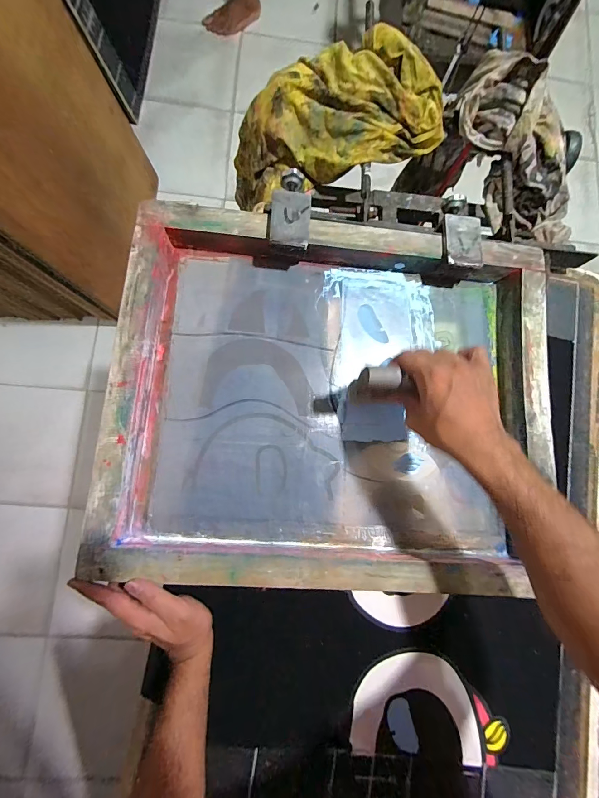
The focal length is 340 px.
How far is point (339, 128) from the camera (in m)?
0.45
